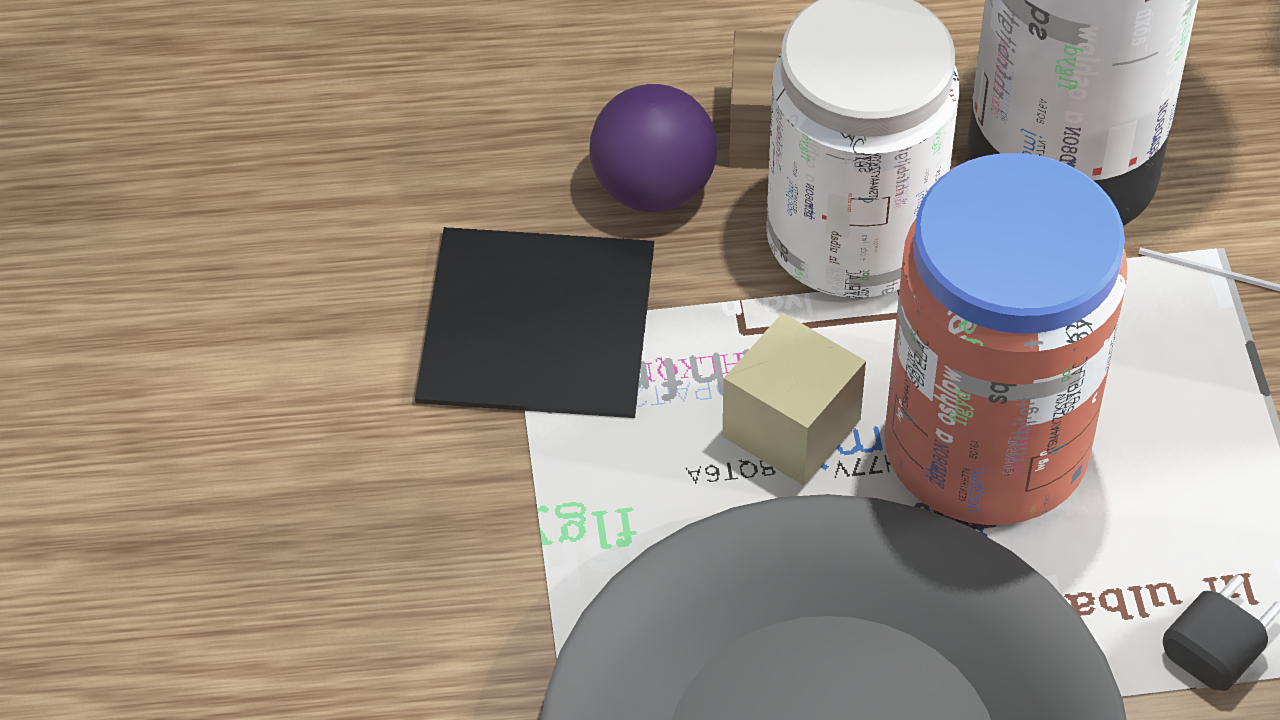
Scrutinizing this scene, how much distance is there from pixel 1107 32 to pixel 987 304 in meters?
0.160

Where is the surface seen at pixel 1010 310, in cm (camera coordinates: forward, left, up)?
(107.2, -13.8, 1.8)

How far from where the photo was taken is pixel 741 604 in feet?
3.797

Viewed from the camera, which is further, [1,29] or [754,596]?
[1,29]

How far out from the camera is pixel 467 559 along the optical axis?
1.182m

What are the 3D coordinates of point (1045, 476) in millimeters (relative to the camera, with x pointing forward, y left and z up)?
(1159, -163, -47)

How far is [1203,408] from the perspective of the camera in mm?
1222

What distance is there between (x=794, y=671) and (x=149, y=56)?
1.457 feet

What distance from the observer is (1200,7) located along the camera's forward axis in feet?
4.463

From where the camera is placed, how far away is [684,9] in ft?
4.470

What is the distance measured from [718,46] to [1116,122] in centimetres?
21.6

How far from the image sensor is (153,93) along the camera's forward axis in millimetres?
1334

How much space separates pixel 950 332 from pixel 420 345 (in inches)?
10.39

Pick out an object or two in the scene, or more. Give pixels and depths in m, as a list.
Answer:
- tile (537,322): 1.248 m
- cube (793,398): 1.175 m

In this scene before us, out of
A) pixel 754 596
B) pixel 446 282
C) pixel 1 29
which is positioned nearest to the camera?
pixel 754 596

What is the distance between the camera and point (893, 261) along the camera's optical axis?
123.5cm

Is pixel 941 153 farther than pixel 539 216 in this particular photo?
No

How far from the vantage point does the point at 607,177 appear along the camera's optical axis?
4.134 feet
